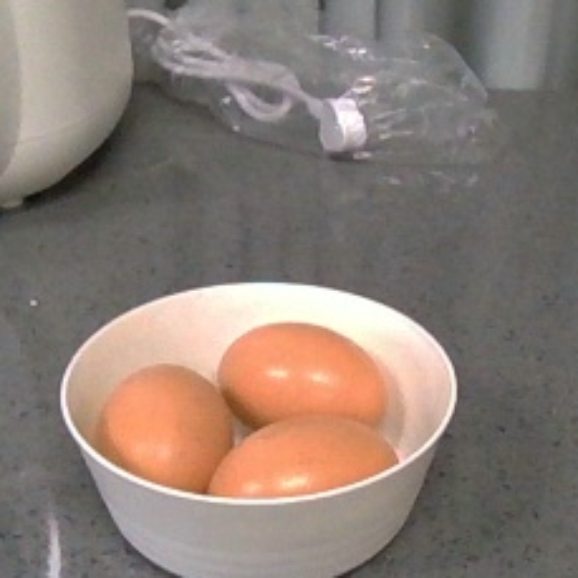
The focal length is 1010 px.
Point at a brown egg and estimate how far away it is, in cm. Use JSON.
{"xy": [306, 453], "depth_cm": 27.6}
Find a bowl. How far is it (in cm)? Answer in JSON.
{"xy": [218, 541], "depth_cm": 26.7}
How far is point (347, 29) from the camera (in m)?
0.702
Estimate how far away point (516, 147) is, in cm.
61.4
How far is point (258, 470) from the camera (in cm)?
27.4
